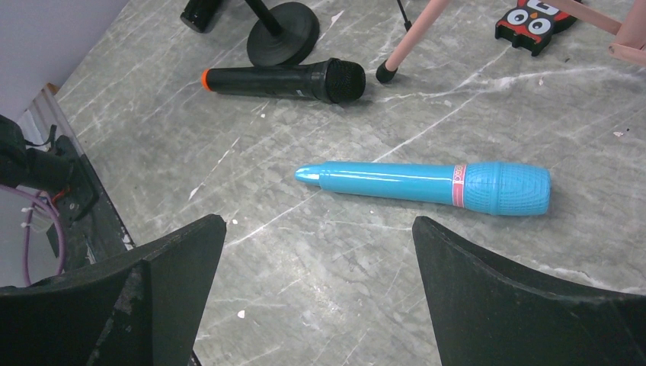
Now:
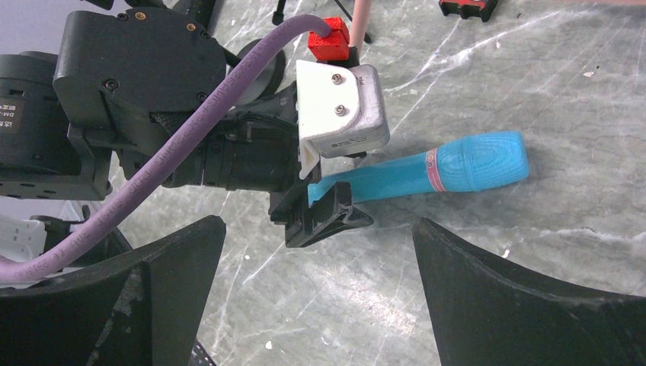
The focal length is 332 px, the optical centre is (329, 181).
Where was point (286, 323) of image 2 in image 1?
[265, 296]
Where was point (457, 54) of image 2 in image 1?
[499, 79]
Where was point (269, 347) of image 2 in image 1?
[241, 316]
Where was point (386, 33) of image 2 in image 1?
[432, 38]
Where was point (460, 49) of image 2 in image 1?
[503, 76]
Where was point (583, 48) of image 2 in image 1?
[619, 108]
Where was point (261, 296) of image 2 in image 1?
[243, 264]
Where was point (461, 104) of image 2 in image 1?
[492, 128]
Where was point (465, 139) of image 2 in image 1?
[498, 164]
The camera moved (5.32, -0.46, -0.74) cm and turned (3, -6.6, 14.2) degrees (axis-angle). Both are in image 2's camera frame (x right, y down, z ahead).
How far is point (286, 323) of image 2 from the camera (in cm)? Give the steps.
Same point in image 1: (265, 296)
Lens distortion: small
Corrected for the turn = (265, 296) rotated by (-3, 6.6, -14.2) degrees = (335, 322)
Disparity in x = 335 - 286 = 49 px
Pixels from centre = 335 - 329 = 6 px
Depth = (focal length * move right - pixels from centre * move ahead) / disparity = (332 * 5.32 - 6 * (-0.74)) / 49 = (1766.24 - (-4.44)) / 49 = 1770.68 / 49 = 36.1 cm
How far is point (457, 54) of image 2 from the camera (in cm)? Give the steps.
Same point in image 1: (499, 79)
Lens distortion: small
Corrected for the turn = (499, 79) rotated by (-3, 6.6, -14.2) degrees = (516, 47)
Disparity in x = 516 - 457 = 59 px
Pixels from centre = 516 - 329 = 187 px
Depth = (focal length * move right - pixels from centre * move ahead) / disparity = (332 * 5.32 - 187 * (-0.74)) / 59 = (1766.24 - (-138.38)) / 59 = 1904.62 / 59 = 32.3 cm
